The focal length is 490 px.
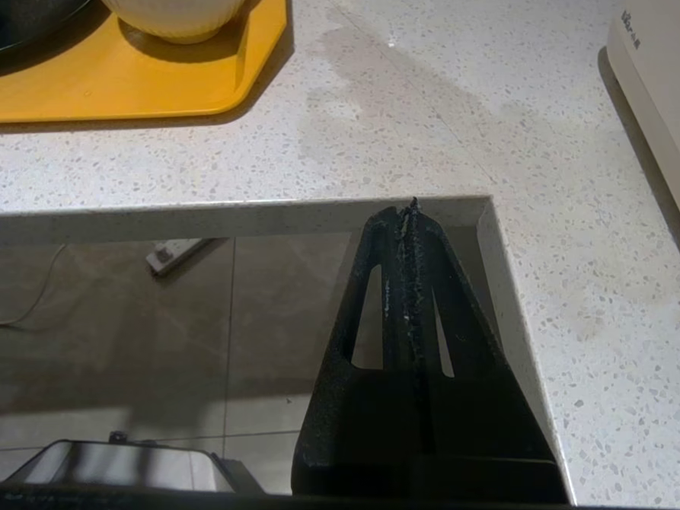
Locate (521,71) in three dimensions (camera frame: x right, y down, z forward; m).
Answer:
(0.131, -0.133, 0.346)

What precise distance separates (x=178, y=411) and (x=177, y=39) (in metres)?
1.03

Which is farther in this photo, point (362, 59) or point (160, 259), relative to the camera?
point (160, 259)

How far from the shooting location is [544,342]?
0.845 feet

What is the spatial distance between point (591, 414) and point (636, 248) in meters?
0.11

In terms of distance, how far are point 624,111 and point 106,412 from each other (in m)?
1.23

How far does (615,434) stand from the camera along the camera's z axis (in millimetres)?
235

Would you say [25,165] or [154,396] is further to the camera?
[154,396]

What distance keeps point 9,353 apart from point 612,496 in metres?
1.41

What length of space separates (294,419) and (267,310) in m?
0.30

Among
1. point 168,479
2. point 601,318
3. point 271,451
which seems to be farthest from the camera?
point 271,451

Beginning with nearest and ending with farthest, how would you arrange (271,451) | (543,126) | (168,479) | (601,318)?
(601,318), (543,126), (168,479), (271,451)

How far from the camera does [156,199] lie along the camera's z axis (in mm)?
297

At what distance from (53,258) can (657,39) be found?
1.46m

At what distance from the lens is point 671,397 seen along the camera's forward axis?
0.800 feet

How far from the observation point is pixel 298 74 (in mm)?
343

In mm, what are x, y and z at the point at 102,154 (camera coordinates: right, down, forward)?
(-151, -64, 312)

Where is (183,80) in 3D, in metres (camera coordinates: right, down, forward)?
(-0.111, -0.124, 0.345)

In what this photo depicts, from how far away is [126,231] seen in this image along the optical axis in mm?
312

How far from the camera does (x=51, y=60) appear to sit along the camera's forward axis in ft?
1.15

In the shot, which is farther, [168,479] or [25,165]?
[168,479]

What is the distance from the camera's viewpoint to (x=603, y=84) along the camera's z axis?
345 millimetres

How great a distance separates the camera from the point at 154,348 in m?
1.26
